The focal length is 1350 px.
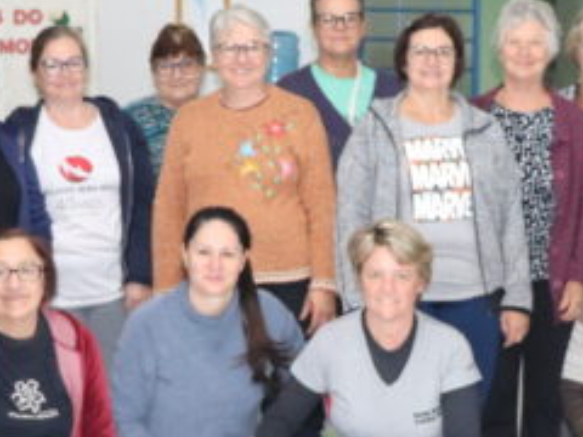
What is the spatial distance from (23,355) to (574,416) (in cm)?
139

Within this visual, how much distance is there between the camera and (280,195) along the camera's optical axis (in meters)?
3.72

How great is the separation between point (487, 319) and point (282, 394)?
652 millimetres

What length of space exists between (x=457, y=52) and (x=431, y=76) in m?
0.14

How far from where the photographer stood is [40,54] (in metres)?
3.79

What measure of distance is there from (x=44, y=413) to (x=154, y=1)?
4.34 m

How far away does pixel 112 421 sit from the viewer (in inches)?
136

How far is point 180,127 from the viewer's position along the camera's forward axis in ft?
12.3

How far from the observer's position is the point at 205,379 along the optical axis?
11.1 feet

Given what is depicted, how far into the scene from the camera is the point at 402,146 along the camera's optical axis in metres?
3.62

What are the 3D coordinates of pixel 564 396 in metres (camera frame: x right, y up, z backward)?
(0.71, -0.46, -3.43)

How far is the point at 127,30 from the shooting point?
734cm

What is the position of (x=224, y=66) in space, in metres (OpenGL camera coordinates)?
(-0.18, 0.41, -3.75)

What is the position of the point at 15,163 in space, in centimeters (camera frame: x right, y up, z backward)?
(-74, 14, -369)

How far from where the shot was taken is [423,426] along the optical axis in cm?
330

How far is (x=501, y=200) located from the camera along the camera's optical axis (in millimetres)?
3639

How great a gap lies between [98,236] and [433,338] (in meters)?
1.05
